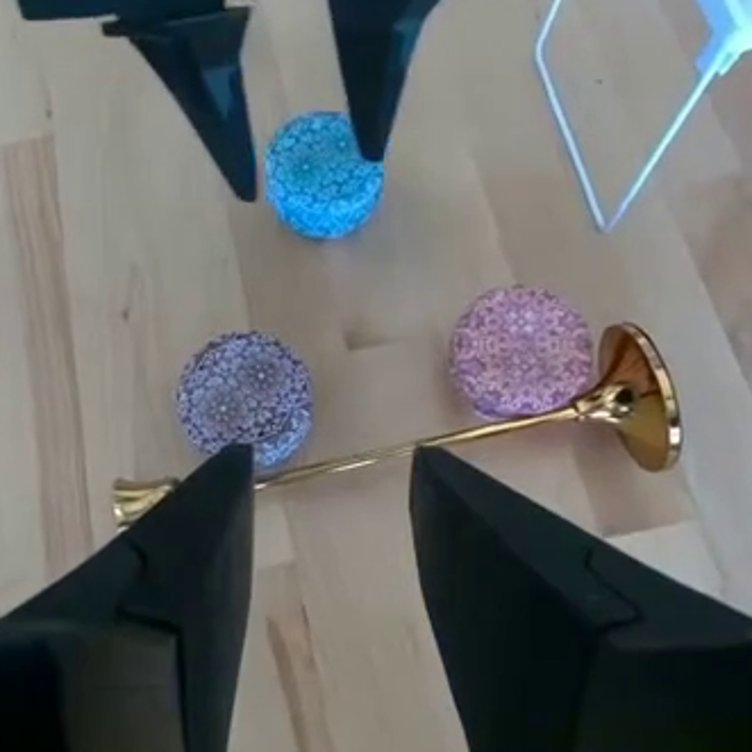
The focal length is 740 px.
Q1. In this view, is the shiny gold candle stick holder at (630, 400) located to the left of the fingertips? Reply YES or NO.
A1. NO

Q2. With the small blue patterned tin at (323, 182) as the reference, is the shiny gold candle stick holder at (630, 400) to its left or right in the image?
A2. right

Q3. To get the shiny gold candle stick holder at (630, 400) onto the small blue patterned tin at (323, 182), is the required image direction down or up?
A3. up

